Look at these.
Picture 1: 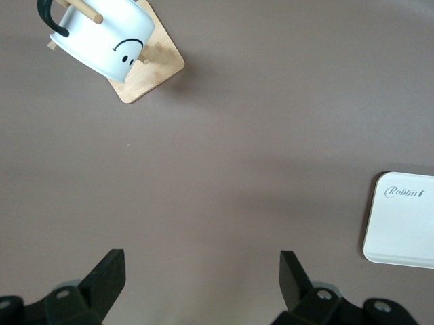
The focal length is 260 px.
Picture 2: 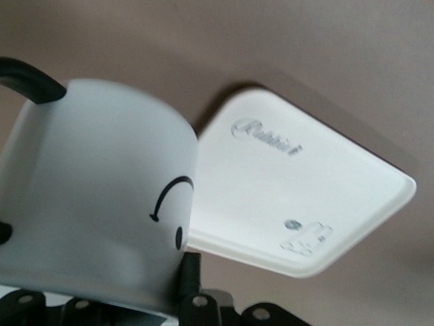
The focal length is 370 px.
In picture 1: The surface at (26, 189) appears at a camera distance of 0.614 m.
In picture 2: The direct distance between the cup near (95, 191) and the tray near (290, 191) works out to 0.360 m.
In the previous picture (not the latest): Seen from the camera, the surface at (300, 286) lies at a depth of 0.115 m.
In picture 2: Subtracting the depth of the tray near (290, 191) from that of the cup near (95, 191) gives -0.336 m.
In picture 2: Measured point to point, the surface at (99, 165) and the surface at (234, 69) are 0.238 m apart.
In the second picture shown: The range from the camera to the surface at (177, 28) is 0.301 m.
